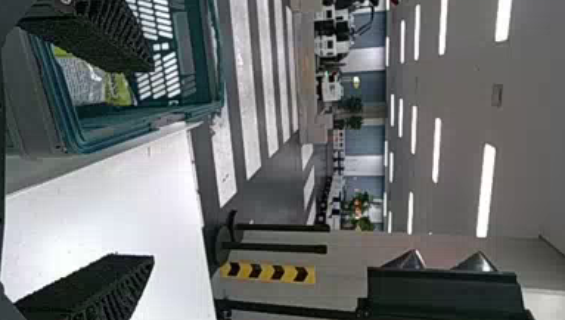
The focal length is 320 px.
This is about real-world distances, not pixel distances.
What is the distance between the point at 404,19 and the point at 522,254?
8.572 metres

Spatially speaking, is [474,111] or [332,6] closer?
[474,111]

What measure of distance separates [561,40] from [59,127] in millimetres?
3465

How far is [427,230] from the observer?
6.871 meters

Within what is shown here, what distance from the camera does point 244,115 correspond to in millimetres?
3336

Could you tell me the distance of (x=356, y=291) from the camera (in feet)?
8.180

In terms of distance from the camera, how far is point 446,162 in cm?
563.3

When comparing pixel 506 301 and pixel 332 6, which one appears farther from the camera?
pixel 332 6

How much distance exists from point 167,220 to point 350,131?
14139 millimetres

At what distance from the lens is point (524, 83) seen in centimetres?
309.9

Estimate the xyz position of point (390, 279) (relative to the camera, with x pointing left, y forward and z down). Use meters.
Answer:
(-0.569, 1.700, 0.636)

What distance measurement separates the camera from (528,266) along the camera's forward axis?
243.1 cm

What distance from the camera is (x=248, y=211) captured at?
3.469 m

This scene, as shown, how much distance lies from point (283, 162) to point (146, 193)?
4.678m

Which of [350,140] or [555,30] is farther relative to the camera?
[350,140]

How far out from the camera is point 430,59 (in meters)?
6.742

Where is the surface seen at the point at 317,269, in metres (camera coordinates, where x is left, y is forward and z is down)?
(-0.285, 2.596, 0.889)
